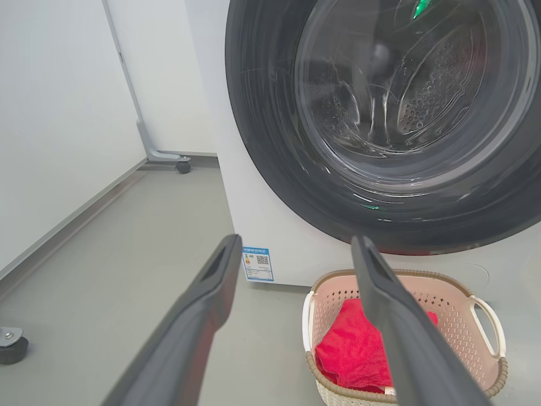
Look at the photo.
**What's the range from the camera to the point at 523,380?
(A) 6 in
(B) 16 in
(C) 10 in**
B

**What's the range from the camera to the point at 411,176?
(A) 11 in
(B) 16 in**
B

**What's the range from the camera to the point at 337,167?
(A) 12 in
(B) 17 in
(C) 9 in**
B

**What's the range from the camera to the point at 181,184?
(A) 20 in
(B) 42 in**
B

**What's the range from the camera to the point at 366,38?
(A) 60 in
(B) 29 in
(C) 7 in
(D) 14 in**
D

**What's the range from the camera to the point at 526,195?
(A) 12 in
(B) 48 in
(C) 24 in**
A

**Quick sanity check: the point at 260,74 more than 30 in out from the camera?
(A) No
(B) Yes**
A

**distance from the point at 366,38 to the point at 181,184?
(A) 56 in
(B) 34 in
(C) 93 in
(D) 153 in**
B

